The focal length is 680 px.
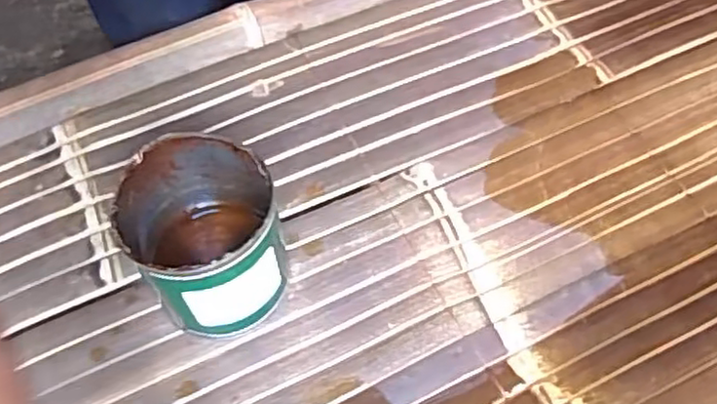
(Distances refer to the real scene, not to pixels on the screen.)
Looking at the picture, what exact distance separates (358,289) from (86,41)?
0.838 meters

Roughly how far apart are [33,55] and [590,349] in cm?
97.0

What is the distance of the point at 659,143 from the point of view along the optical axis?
1.937 ft

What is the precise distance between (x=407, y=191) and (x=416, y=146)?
0.157 feet

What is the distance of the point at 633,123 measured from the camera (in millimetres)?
603

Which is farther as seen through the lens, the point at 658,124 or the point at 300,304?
the point at 658,124

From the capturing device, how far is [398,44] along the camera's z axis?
645mm

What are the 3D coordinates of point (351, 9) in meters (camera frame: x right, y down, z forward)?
(-0.007, -0.186, 0.659)

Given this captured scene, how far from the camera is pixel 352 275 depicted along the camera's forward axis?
519mm

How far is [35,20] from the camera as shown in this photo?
1106 millimetres

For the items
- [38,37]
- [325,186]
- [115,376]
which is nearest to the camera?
[115,376]

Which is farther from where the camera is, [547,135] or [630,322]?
[547,135]

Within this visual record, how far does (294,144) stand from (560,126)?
0.231m

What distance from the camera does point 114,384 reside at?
1.556 feet

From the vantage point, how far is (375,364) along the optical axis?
0.485m

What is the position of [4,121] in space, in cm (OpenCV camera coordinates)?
(-30.6, -6.9, 59.0)

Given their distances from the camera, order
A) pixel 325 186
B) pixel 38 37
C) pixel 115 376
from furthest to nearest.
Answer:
pixel 38 37, pixel 325 186, pixel 115 376

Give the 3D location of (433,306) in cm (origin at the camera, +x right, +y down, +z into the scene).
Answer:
(5.6, 7.8, 50.8)

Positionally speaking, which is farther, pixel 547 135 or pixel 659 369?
pixel 547 135

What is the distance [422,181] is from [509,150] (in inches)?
3.28

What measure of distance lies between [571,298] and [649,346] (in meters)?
0.063

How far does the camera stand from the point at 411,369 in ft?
1.588

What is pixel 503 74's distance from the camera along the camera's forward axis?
621 mm
